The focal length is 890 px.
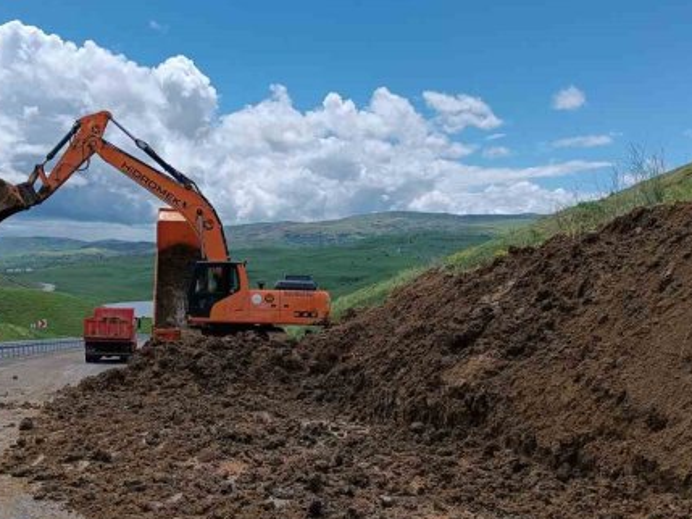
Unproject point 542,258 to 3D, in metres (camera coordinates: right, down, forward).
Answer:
(2.66, 0.00, 12.45)

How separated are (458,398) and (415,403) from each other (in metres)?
0.86

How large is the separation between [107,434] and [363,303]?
1248 cm

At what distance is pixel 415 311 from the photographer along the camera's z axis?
14497 millimetres

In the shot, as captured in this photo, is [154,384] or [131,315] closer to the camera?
[154,384]

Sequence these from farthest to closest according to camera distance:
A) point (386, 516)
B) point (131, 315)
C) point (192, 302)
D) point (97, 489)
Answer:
point (131, 315), point (192, 302), point (97, 489), point (386, 516)

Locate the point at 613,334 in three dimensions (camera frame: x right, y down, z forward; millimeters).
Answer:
(2729, 781, 9384)

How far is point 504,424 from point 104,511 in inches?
167

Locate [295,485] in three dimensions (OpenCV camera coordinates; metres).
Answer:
(-0.49, 2.23, 8.62)

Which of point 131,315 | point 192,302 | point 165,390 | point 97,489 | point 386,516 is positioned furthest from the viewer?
point 131,315

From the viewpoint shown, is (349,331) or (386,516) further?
(349,331)

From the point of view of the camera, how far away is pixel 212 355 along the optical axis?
55.9ft

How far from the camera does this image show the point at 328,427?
11852 mm

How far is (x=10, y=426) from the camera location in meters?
13.7

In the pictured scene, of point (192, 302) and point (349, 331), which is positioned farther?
point (192, 302)

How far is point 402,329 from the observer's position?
13712mm

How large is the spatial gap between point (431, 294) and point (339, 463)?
5791 millimetres

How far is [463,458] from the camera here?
940 centimetres

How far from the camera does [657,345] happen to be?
868 cm

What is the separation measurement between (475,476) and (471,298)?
4.54 meters

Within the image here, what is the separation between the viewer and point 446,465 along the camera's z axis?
362 inches

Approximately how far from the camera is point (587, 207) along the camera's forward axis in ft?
50.7

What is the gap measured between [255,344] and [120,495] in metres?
9.31
